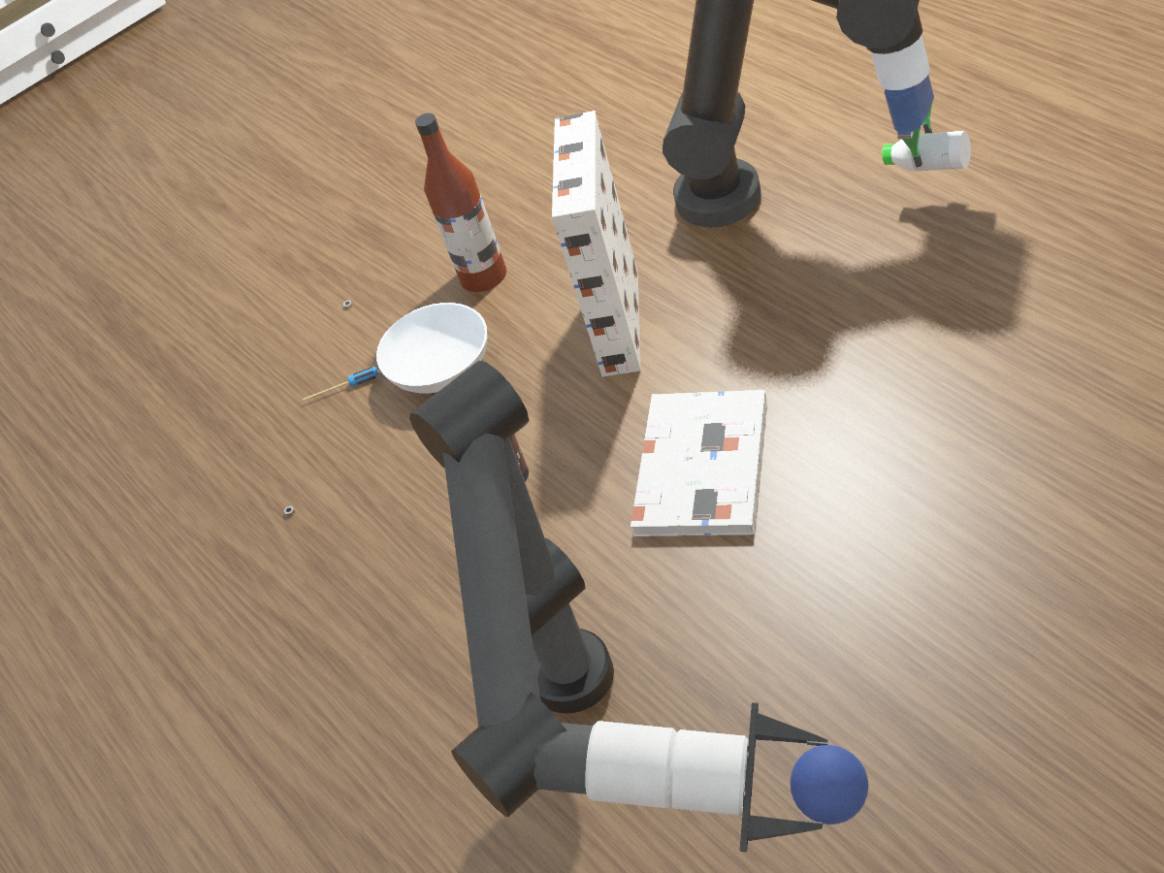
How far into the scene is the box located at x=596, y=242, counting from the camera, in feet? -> approximately 6.2 feet
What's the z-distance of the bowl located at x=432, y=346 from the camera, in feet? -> approximately 7.2 feet
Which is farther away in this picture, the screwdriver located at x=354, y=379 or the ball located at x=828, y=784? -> the screwdriver
